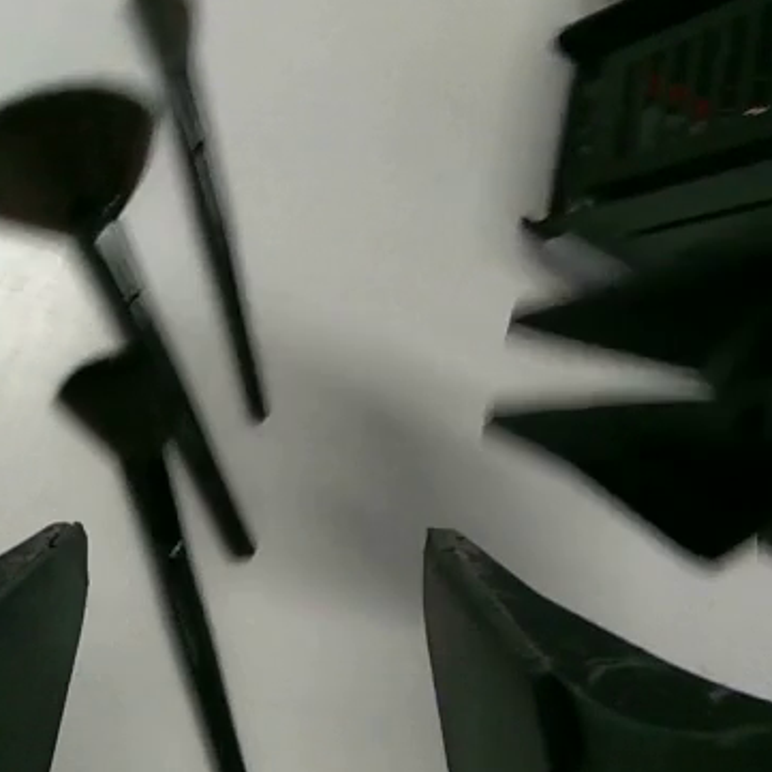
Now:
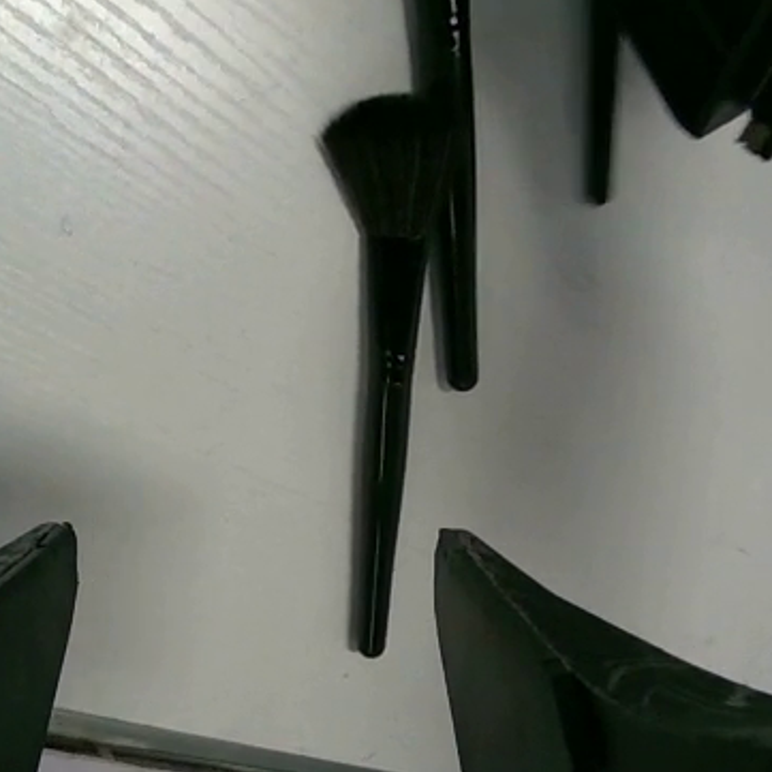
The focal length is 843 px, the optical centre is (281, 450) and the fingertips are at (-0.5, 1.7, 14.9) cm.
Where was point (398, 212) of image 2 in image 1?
[135, 436]
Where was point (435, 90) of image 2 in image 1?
[138, 343]
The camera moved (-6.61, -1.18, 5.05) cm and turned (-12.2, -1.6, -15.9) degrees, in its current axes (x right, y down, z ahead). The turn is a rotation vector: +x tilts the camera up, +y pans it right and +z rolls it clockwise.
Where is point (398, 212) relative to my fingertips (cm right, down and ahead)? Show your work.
In image 1: (135, 436)
Lens distortion: small
With the camera's turn undone = (135, 436) rotated by (12.2, 1.6, 15.9) degrees = (190, 218)
Parallax in x = 190 - 398 = -208 px
Pixels from centre = 190 - 281 = -91 px
Depth = (focal length · move right - pixels from centre · move ahead) / parallax = (843 · (-6.61) - (-91) · 5.05) / (-208) = (-5572.23 - (-459.55)) / (-208) = -5112.68 / (-208) = 24.6 cm
Right of the camera = (x - centre x) · depth / focal length = (398 - 281) · 24.6 / 843 = 3.4 cm
Down from the camera = (y - centre y) · depth / focal length = (212 - 450) · 24.6 / 843 = -6.9 cm
From the fingertips = (right, down, depth) - fingertips = (3.4, -6.9, 24.6) - (-0.5, 1.7, 14.9) = (3.9, -8.6, 9.7) cm
Would the fingertips close on that exact spot? no
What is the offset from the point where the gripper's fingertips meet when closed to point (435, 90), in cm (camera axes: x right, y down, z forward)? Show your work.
In image 1: (138, 343)
Lens distortion: small
With the camera's turn undone = (138, 343) rotated by (12.2, 1.6, 15.9) degrees = (217, 121)
Parallax in x = 217 - 435 = -218 px
Pixels from centre = 217 - 281 = -64 px
Depth = (focal length · move right - pixels from centre · move ahead) / parallax = (843 · (-6.61) - (-64) · 5.05) / (-218) = (-5572.23 - (-323.2)) / (-218) = -5249.03 / (-218) = 24.1 cm
Right of the camera = (x - centre x) · depth / focal length = (435 - 281) · 24.1 / 843 = 4.4 cm
Down from the camera = (y - centre y) · depth / focal length = (90 - 450) · 24.1 / 843 = -10.3 cm
From the fingertips = (right, down, depth) - fingertips = (4.4, -10.3, 24.1) - (-0.5, 1.7, 14.9) = (4.9, -12.0, 9.2) cm
Would the fingertips close on that exact spot? no
